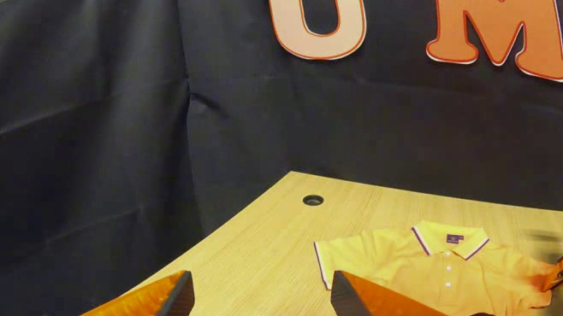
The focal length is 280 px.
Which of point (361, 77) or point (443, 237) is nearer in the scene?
point (443, 237)

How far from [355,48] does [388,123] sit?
9.63 inches

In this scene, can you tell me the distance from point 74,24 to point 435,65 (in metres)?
0.97

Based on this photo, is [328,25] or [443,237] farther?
[328,25]

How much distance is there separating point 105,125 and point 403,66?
0.83 m

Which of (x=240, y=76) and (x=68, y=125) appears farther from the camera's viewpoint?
(x=240, y=76)

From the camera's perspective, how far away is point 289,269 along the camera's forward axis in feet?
1.51

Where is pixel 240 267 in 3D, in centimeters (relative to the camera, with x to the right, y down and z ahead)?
(-7.4, 23.1, 46.5)

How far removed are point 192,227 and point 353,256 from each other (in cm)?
70.5

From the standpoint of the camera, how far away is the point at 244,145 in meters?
0.89

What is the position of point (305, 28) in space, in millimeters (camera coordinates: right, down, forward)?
(70, -402, 672)

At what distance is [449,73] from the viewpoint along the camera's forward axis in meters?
0.56

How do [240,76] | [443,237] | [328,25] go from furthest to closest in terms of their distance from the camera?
[240,76] > [328,25] > [443,237]

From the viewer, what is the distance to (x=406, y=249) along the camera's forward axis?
473 millimetres

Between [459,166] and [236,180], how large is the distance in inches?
28.12

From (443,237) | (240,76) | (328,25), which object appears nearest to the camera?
(443,237)

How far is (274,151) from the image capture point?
34.94 inches

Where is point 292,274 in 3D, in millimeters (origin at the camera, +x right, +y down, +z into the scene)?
(22, 236, 448)

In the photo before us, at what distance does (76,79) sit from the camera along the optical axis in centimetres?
56.7

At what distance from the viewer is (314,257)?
489 millimetres

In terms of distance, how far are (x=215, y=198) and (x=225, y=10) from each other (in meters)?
0.74

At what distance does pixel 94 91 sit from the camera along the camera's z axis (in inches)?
24.40

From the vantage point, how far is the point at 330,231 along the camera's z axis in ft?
1.89
